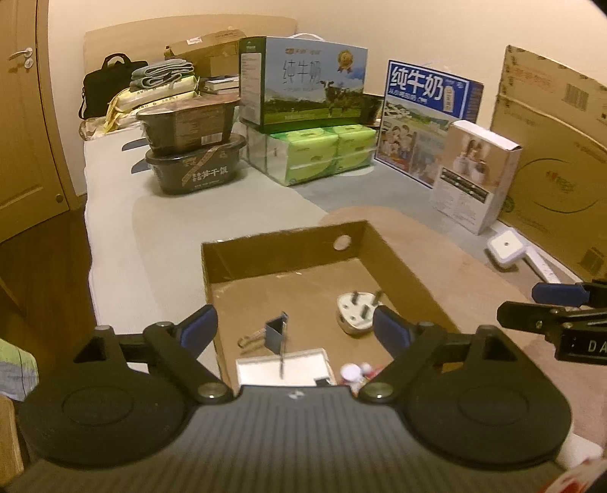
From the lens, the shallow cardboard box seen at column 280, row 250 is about 0.340 meters away.
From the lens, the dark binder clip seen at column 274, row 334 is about 0.254 meters away.
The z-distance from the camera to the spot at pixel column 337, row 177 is 0.611 meters.
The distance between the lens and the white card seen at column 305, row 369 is 0.253 meters.
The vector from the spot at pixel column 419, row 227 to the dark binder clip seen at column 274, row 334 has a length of 0.344 meters.
